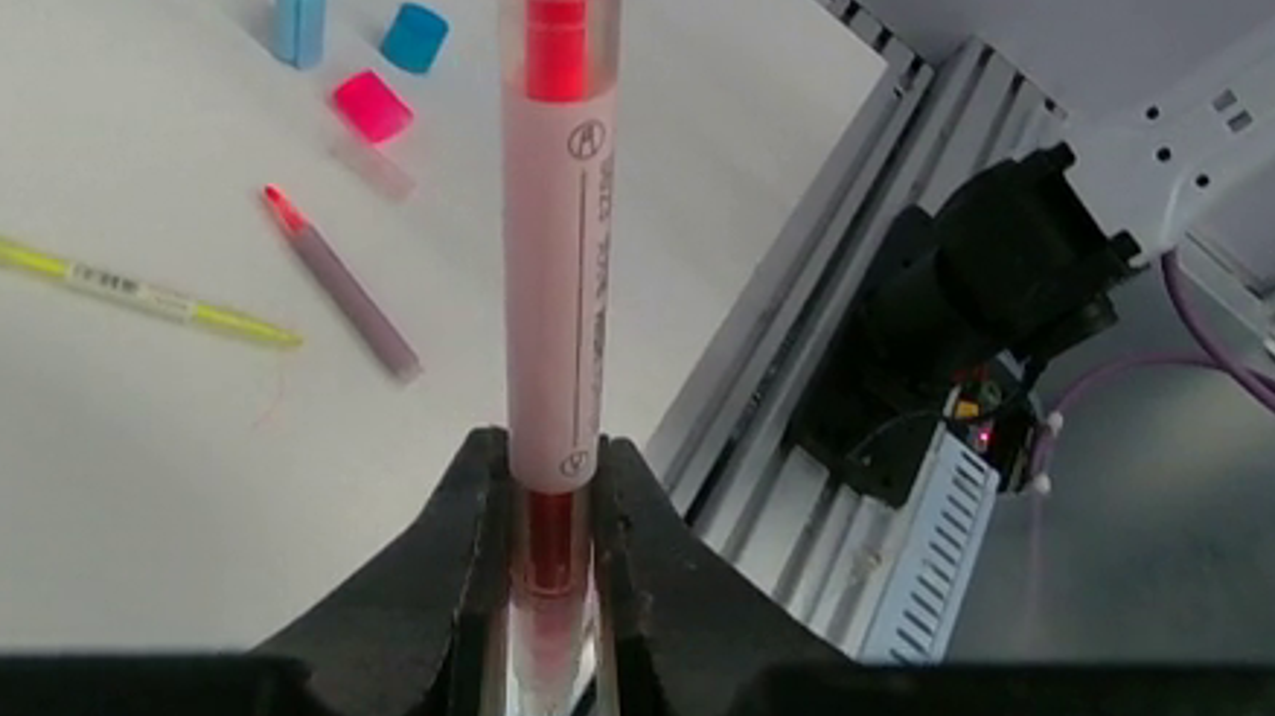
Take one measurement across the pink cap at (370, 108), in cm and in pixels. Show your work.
True size ≈ 3.5 cm
Endpoints: (343, 81), (397, 135)
Size in the image = √((397 − 343)² + (135 − 81)²) = 76 px
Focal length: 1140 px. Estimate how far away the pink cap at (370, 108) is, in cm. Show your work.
Distance = focal length × true size / size in the image = 1140 × 3.5 / 76 = 52.5 cm
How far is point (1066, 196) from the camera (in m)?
0.49
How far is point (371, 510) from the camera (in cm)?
44.3
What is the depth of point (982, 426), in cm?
62.0
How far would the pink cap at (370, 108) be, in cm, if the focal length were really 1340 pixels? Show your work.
Distance = focal length × true size / size in the image = 1340 × 3.5 / 76 = 61.7 cm
